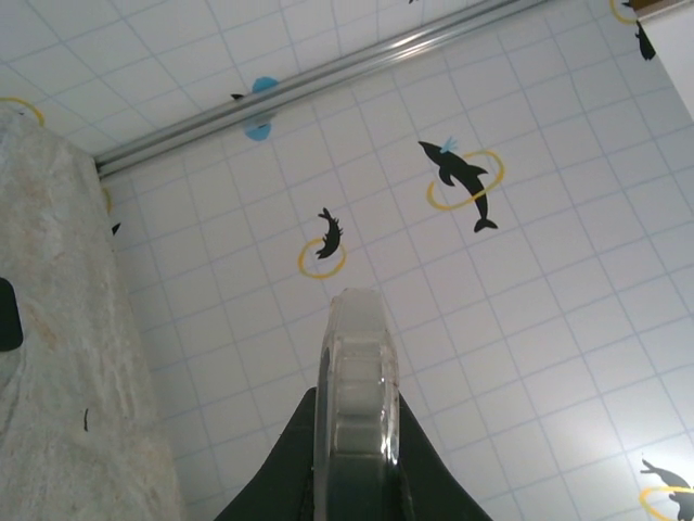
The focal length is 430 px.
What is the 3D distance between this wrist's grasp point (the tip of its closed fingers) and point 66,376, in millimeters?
487

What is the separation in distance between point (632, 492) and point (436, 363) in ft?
1.091

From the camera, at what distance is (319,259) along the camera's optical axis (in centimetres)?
70.0

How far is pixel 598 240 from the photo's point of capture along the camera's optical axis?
669mm

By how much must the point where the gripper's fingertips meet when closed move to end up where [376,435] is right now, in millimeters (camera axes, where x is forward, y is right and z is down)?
(-30, 3, -6)

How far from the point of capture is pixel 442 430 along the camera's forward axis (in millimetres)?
645

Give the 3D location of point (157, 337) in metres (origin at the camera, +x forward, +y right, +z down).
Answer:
(0.700, -0.311, 0.123)

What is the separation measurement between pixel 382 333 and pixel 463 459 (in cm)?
64.9

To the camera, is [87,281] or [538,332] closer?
[87,281]

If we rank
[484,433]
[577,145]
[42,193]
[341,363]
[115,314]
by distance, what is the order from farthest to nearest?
1. [577,145]
2. [484,433]
3. [115,314]
4. [42,193]
5. [341,363]

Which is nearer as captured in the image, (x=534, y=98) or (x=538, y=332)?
(x=538, y=332)

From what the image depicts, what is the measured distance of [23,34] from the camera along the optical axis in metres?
0.478

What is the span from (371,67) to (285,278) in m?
0.387

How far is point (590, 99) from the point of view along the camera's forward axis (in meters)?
0.703

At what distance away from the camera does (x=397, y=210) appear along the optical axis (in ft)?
2.305

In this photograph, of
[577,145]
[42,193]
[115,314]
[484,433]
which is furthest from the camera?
[577,145]

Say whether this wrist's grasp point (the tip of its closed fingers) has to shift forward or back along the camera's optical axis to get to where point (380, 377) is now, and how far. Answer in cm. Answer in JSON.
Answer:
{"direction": "back", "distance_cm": 2.6}

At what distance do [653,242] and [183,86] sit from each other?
77.1cm

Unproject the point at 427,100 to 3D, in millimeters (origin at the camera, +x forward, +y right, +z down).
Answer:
(726, 140, -277)

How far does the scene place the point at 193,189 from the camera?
737 mm

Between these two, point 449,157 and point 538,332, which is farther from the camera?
point 449,157

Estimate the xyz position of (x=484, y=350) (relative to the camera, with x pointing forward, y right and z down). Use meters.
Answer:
(0.659, 0.215, 0.135)

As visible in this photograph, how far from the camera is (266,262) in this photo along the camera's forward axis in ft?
2.318

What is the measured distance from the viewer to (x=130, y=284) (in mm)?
718

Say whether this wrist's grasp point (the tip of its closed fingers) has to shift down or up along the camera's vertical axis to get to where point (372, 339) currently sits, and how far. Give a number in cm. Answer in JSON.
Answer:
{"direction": "up", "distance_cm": 1.9}

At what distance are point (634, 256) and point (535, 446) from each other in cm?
33.3

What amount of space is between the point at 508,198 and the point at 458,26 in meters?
0.304
